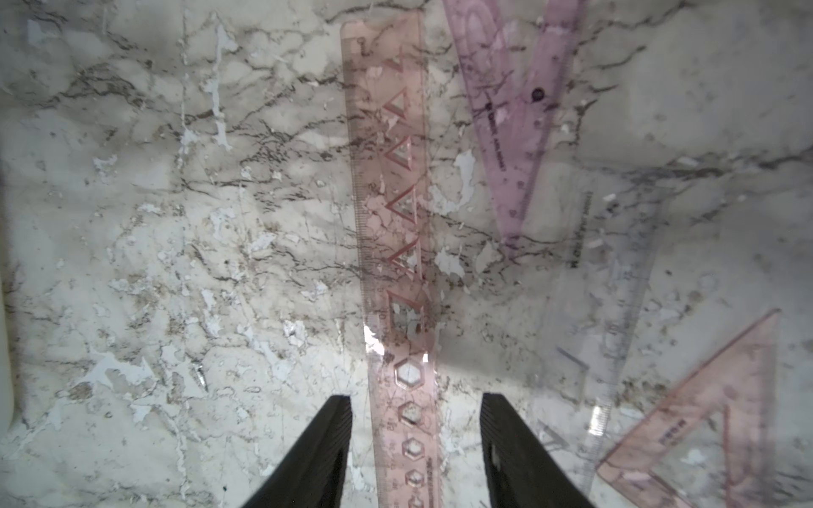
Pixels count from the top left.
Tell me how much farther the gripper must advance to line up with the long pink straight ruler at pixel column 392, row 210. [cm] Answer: 4.7
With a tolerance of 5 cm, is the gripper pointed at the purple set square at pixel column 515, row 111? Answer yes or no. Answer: No
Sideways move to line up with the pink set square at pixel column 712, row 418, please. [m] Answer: right by 0.116
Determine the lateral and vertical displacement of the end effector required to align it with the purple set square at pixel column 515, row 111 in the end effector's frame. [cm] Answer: right by 3.7 and up by 8.4
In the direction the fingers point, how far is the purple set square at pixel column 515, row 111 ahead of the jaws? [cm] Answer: 5.0
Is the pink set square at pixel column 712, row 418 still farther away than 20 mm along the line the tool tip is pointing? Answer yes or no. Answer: No
